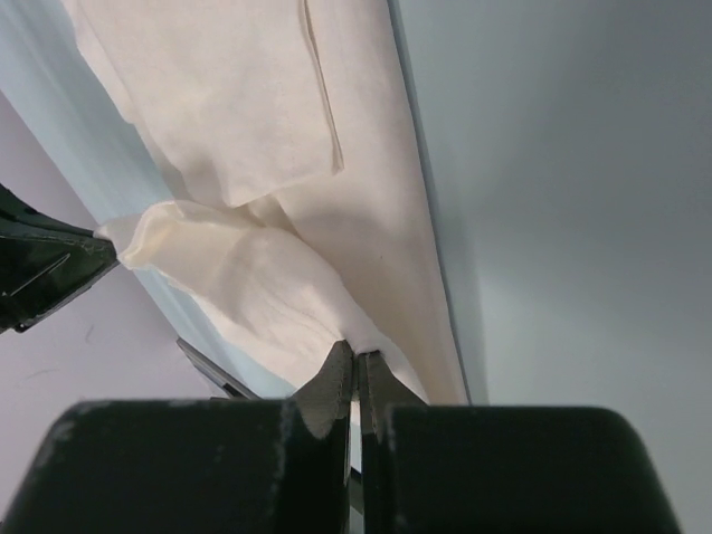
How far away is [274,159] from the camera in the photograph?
0.18m

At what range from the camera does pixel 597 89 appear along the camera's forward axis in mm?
93

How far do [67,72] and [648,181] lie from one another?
15.84 inches

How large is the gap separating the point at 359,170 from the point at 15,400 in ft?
2.89

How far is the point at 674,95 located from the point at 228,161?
16.9 cm

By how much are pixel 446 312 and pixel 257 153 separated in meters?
0.10

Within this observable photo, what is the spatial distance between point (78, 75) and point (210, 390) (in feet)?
2.66

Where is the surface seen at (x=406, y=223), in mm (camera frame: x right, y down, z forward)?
(18, -16, 159)

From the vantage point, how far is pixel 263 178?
0.627ft

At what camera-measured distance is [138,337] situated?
876 mm

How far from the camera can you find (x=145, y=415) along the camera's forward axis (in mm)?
37

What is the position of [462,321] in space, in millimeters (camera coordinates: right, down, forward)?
(44, 22, 180)

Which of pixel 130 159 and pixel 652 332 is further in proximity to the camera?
pixel 130 159

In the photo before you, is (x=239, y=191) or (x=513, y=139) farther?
(x=239, y=191)

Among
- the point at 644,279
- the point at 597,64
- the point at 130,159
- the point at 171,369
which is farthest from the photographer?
the point at 171,369

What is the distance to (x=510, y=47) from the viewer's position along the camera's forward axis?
100mm

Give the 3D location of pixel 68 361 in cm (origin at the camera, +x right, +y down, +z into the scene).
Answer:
(-52.8, 17.4, 79.8)

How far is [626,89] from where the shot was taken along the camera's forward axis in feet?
0.29

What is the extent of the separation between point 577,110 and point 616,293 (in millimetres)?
53

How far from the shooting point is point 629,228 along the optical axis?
0.350ft

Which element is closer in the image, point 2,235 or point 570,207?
point 570,207

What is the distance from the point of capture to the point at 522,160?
116mm

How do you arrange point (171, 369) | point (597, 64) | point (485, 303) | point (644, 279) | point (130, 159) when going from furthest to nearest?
1. point (171, 369)
2. point (130, 159)
3. point (485, 303)
4. point (644, 279)
5. point (597, 64)
